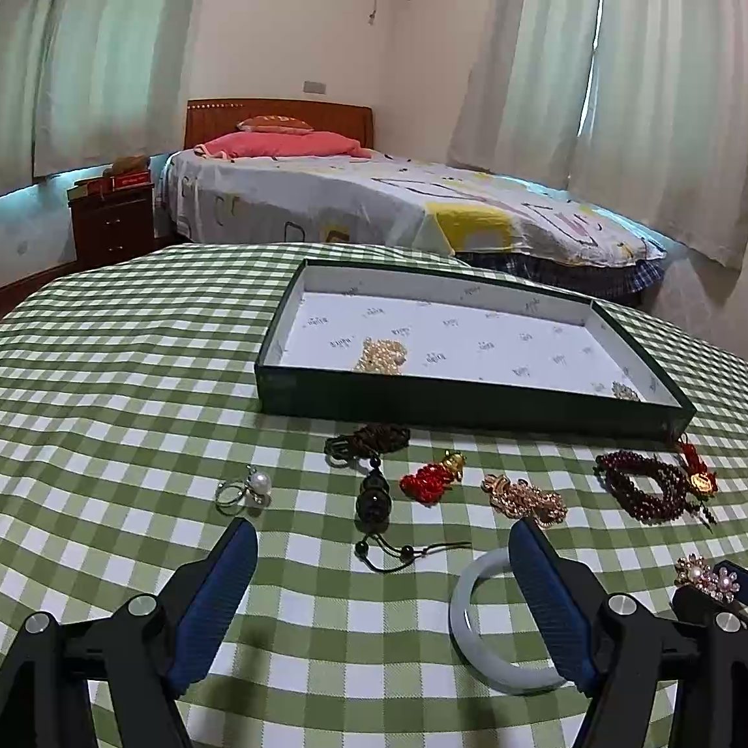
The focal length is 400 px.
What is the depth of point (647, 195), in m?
1.24
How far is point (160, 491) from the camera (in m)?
0.18
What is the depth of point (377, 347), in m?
0.28
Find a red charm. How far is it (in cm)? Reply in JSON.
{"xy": [429, 484], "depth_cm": 20.2}
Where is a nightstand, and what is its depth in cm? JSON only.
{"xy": [110, 225], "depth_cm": 149.3}
